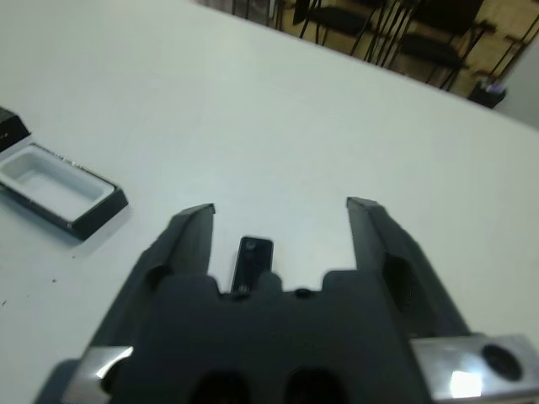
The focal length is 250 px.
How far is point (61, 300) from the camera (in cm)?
16.8
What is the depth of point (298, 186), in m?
0.276
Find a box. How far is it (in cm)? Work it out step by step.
Location: (66, 194)
Edges: (27, 207), (62, 157)
Size in the image = sqrt((62 - 27)**2 + (207 - 157)**2) = 61 px
Actual size ~ 5.0 cm
Distance = focal length * actual size / size in the image = 250 * 5.0 / 61 = 20.5 cm
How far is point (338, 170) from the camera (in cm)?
30.6
